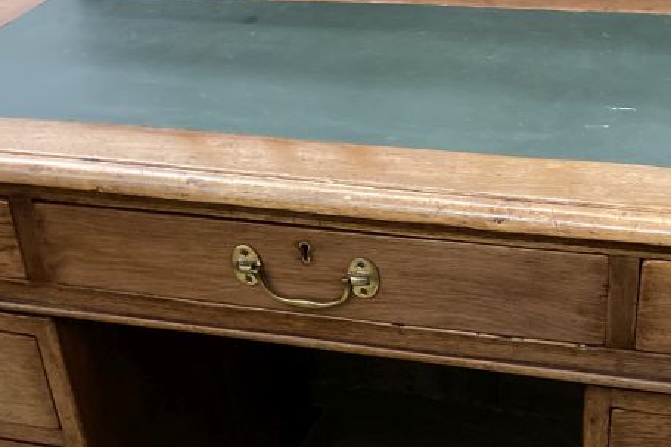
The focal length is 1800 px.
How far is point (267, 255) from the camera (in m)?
1.542
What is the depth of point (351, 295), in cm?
153.6
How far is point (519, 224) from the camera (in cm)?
142.8
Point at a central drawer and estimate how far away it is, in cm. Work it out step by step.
Pixel: (323, 270)
Edge pixels: (40, 235), (602, 301)
Apparent size = √((602 - 40)² + (301 - 235)²) = 566 px
Real size ≈ 48.0 cm
Distance = focal length · real size / apparent size = 1800 · 48.0 / 566 = 152.7 cm
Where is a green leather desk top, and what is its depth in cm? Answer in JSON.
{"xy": [466, 83], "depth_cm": 165.2}
